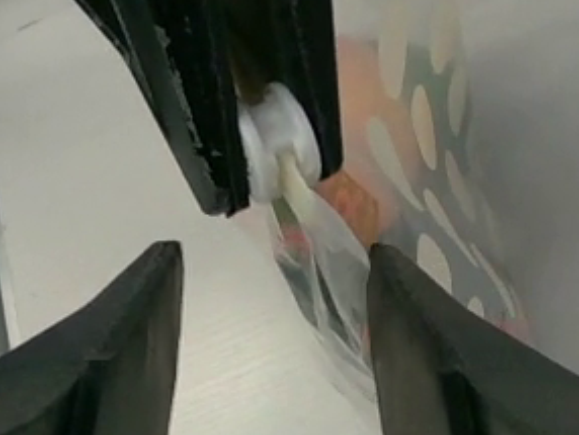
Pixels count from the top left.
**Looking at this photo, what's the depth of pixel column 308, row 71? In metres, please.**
0.11 metres from the camera.

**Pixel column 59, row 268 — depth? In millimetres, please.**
The depth is 435 millimetres.

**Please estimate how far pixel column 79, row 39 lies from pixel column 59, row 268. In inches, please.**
Roughly 6 inches in a straight line.

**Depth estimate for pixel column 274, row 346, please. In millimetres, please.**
About 385 millimetres from the camera.

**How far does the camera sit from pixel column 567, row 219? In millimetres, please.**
Close to 367 millimetres.

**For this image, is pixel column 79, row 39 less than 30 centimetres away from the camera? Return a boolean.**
False

